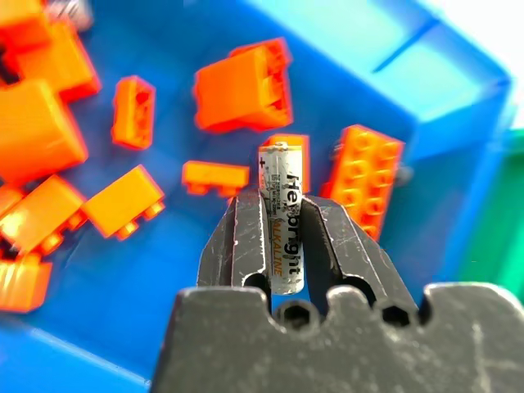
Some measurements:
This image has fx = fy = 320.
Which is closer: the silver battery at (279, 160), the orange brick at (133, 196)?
the silver battery
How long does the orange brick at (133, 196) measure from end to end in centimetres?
approximately 3.3 centimetres
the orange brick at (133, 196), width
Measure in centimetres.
approximately 1.9 centimetres
